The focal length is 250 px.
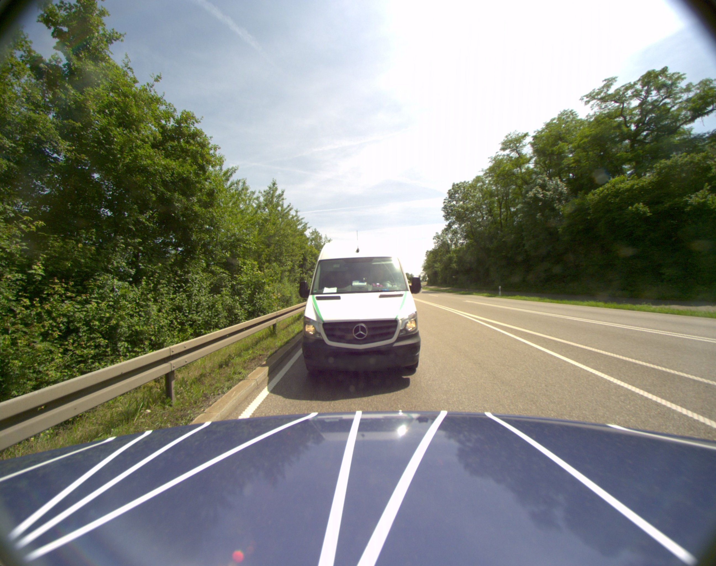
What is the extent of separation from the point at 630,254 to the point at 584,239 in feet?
11.1

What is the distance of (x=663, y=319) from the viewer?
10.0m

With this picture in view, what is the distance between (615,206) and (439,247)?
51.6 meters

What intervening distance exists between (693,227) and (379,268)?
76.1 ft

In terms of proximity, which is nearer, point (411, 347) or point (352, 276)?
point (411, 347)

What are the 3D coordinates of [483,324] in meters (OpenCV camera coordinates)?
(5.06, 1.56, 10.25)

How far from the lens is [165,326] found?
6316mm

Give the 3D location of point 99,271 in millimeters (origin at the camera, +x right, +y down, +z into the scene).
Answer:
(-4986, -281, 4830)

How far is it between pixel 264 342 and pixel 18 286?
439cm

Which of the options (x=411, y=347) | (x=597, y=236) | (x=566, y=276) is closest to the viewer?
(x=411, y=347)

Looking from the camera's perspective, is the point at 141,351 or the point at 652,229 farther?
the point at 652,229

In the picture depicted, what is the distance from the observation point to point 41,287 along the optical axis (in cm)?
398

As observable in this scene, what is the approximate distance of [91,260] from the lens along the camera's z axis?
183 inches

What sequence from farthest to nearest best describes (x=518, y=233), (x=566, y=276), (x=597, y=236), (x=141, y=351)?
(x=518, y=233), (x=566, y=276), (x=597, y=236), (x=141, y=351)

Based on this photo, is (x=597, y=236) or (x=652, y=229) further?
(x=597, y=236)

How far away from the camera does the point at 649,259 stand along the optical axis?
17.4 metres

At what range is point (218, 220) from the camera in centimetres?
659

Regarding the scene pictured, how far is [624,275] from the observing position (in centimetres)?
1913

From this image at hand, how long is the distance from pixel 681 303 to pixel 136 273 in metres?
26.1

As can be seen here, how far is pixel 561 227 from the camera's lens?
77.6ft

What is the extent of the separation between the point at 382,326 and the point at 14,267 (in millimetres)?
5635

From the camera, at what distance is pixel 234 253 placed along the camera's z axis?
34.8ft

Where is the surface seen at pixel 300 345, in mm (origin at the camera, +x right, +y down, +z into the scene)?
(-888, 892, 3786)
